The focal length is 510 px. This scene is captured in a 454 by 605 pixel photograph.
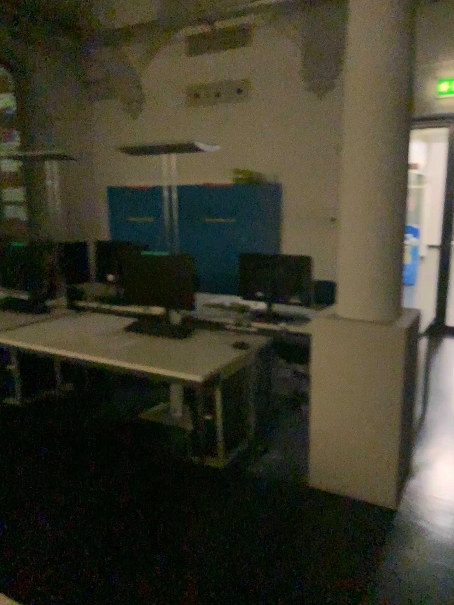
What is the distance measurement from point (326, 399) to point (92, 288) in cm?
231

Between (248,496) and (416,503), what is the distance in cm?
87

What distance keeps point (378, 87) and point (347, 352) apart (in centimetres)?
128

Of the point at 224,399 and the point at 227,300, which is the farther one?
the point at 227,300

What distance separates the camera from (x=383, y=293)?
253 centimetres

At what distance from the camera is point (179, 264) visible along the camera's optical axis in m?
3.28

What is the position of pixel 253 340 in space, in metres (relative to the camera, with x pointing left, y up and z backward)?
(-0.16, -0.27, -3.09)

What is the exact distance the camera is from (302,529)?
7.96 ft

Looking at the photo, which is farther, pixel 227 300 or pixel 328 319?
pixel 227 300

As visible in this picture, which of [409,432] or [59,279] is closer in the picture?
[409,432]

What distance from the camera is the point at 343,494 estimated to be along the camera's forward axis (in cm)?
272

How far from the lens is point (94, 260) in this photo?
4270 mm

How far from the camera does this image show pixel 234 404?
2.96 metres

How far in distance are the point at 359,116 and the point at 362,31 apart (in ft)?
1.27

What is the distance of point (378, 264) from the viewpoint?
99.2 inches

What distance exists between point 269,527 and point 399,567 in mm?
602

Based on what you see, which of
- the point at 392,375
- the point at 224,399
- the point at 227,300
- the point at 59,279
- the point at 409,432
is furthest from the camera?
the point at 59,279

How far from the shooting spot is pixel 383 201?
246cm

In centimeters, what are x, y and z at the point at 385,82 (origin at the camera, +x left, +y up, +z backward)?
(-74, 99, -237)

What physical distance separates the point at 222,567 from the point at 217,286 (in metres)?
2.96

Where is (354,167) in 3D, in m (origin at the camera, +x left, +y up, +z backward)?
(-0.63, 0.63, -2.49)

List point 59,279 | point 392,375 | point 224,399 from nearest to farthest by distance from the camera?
point 392,375
point 224,399
point 59,279

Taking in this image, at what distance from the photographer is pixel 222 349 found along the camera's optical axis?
2904mm
